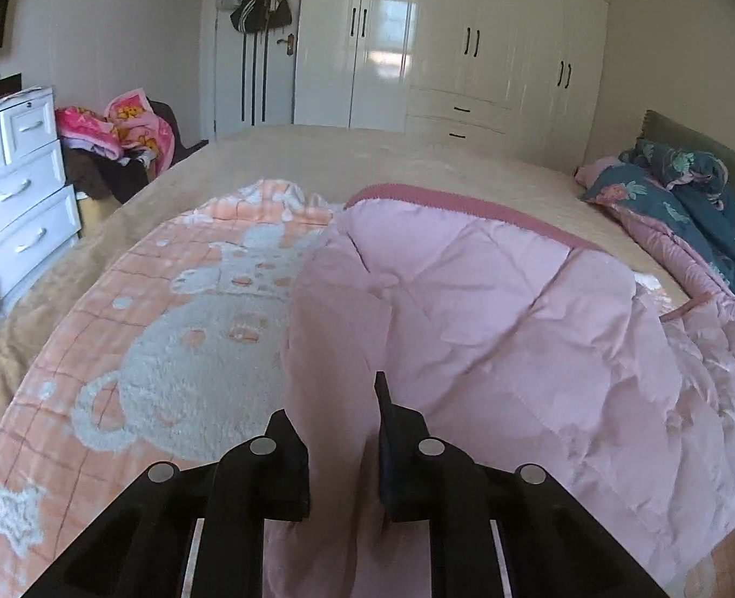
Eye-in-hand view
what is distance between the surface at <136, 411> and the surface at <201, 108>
126.2 inches
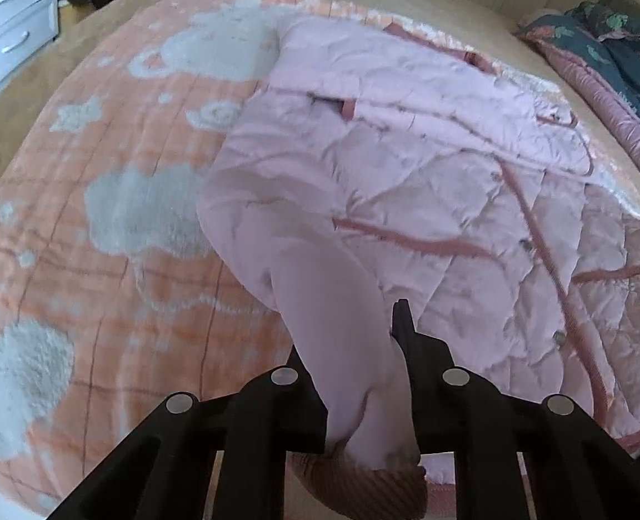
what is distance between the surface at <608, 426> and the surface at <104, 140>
20.4 inches
